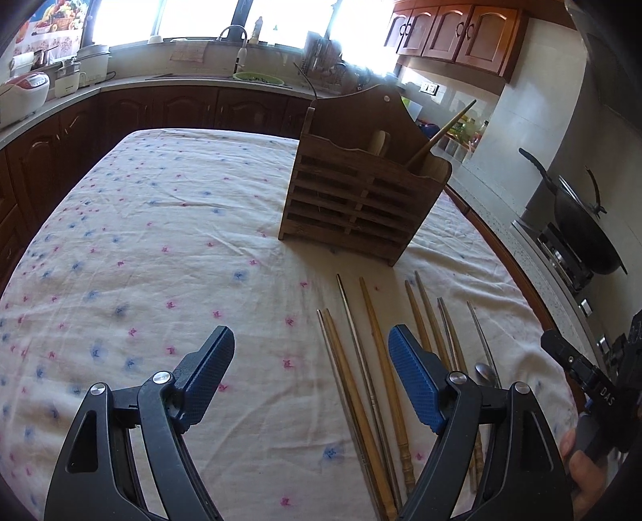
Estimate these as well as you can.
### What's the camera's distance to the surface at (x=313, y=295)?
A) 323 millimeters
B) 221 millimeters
B

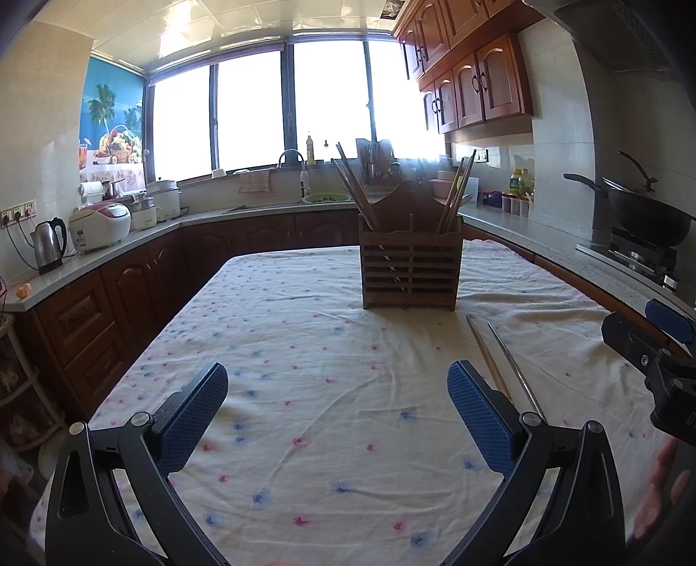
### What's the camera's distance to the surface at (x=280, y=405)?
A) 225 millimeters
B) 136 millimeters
A

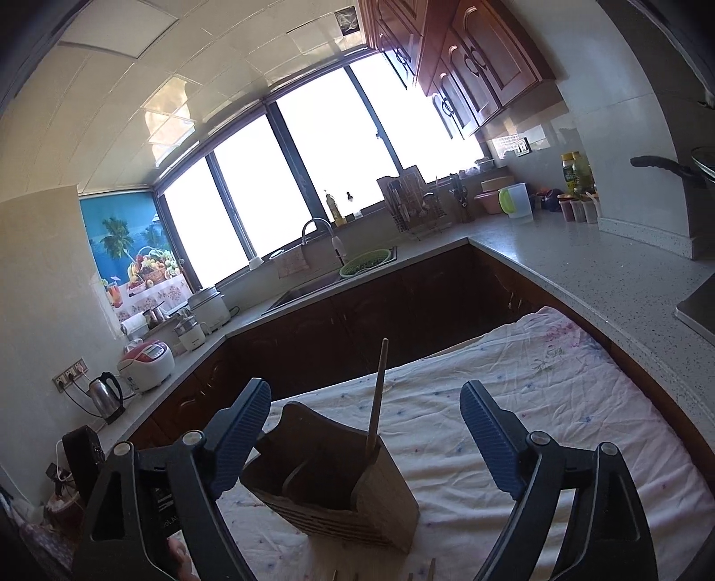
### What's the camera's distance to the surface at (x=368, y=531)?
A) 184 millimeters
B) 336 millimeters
A

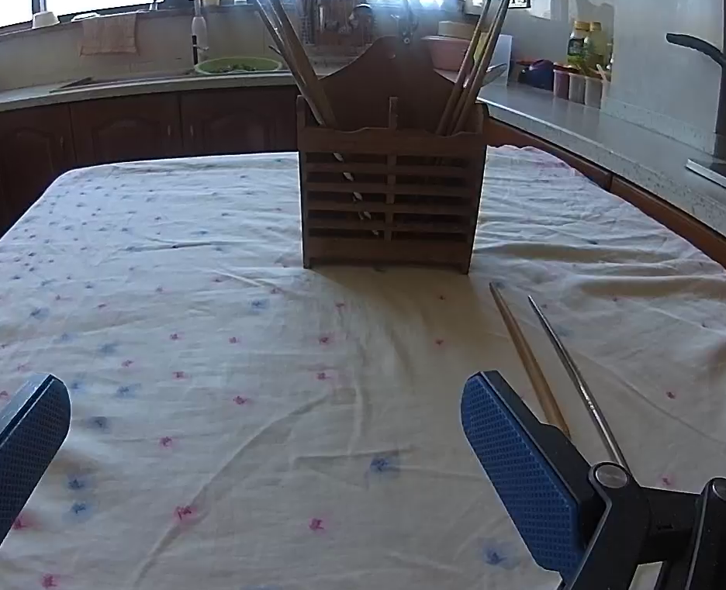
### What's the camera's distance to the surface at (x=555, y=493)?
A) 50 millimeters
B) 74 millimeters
B

